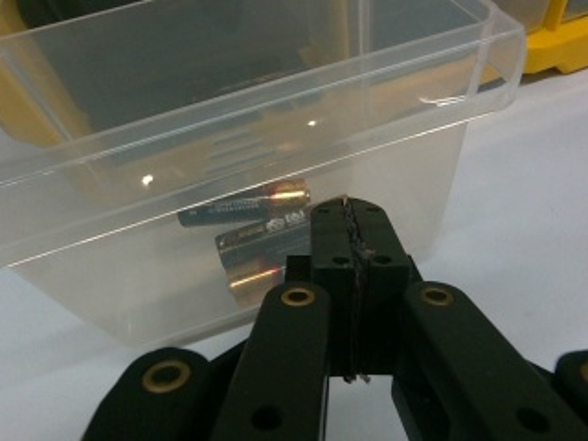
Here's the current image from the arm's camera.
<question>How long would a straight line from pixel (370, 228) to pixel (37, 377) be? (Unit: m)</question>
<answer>0.140 m</answer>
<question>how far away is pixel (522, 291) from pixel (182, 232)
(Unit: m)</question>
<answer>0.122 m</answer>
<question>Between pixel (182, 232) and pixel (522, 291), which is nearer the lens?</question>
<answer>Pixel (182, 232)</answer>
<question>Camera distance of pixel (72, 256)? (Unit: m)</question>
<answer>0.088 m</answer>
